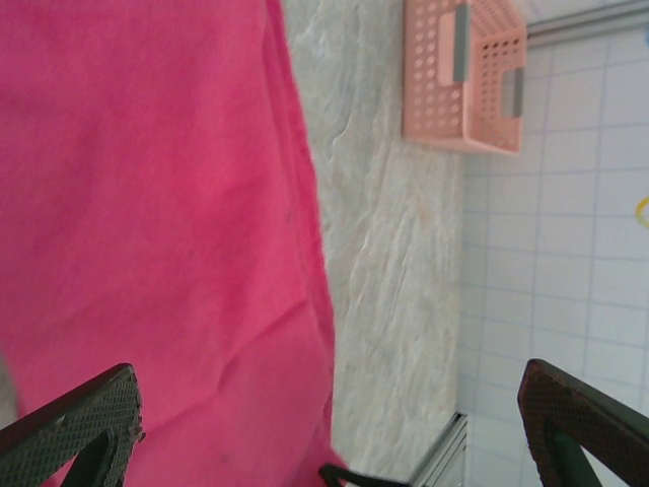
Of point <78, 406> and point <65, 183>, the one nearer the lens is point <78, 406>.
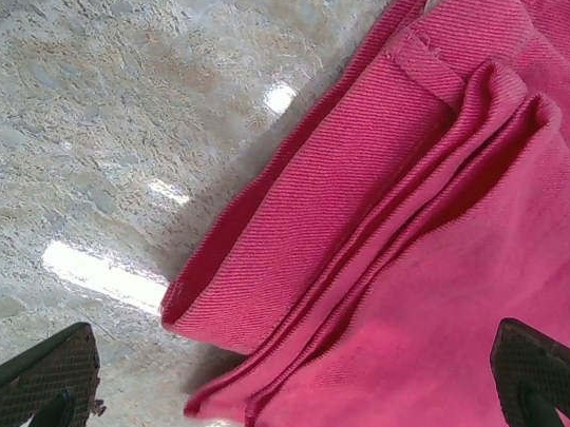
Of point <59, 363> and point <163, 97>, the one nearer the lens is point <59, 363>.
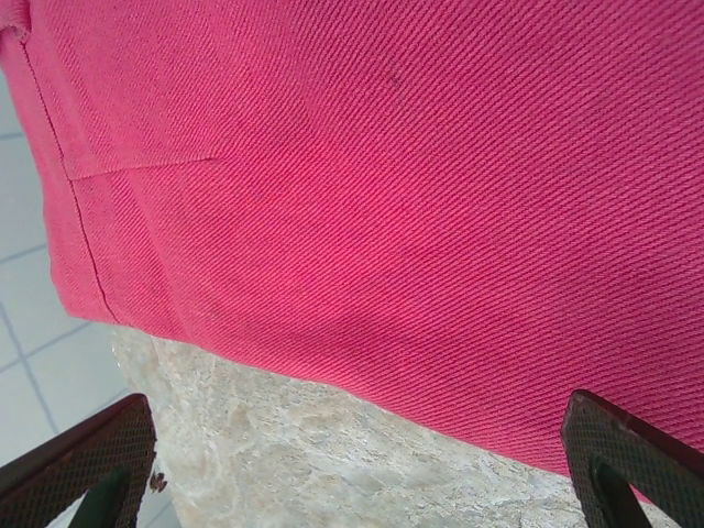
Of point <46, 375> and point <91, 310>, the one nearer the lens is point <91, 310>.
